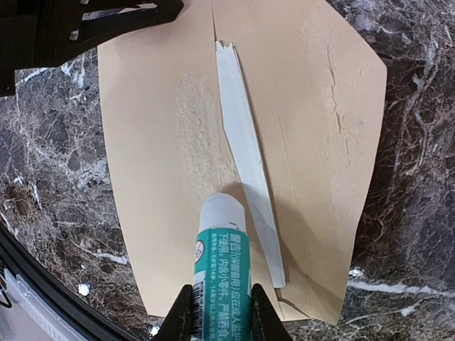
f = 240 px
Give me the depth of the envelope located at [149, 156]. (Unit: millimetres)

138

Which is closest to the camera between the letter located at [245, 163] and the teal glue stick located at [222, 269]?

teal glue stick

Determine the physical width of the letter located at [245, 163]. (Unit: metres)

0.013

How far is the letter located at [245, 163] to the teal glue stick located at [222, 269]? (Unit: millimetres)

54

